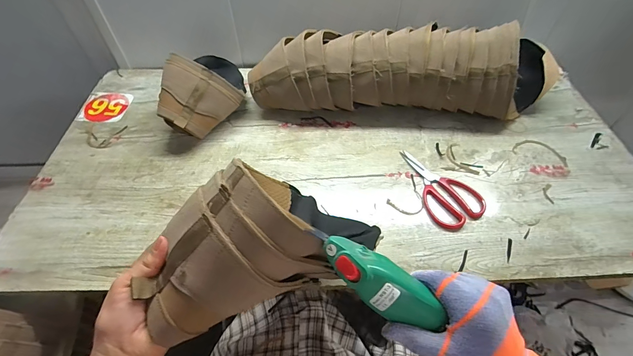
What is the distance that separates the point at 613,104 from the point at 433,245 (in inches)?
45.28

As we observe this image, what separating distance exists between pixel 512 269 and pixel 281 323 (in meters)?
0.374

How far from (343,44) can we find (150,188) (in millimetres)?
485

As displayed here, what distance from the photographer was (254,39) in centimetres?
84.6

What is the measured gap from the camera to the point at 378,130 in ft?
2.383

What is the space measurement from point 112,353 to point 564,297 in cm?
125.2

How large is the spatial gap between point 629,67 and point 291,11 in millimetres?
1230

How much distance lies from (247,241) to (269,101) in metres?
0.493

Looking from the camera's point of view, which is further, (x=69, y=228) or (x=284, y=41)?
(x=284, y=41)

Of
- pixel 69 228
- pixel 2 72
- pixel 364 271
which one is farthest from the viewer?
pixel 2 72

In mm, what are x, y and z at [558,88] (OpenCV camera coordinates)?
(629, -232, 834)

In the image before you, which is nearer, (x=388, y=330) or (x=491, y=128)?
(x=388, y=330)

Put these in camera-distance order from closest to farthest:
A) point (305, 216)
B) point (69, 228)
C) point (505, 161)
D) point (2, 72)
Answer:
1. point (305, 216)
2. point (69, 228)
3. point (505, 161)
4. point (2, 72)

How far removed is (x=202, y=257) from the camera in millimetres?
287

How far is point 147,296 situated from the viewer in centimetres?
29.7

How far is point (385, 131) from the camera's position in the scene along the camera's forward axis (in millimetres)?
725

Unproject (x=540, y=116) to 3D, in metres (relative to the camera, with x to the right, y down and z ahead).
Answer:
(0.536, -0.146, 0.766)

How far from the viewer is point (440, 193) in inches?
23.94

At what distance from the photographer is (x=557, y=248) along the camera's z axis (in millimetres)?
542

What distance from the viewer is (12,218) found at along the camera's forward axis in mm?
575

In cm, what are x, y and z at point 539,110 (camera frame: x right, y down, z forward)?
(54.5, -16.4, 78.5)

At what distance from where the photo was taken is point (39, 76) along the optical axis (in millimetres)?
1476

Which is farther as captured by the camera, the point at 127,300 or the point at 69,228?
the point at 69,228
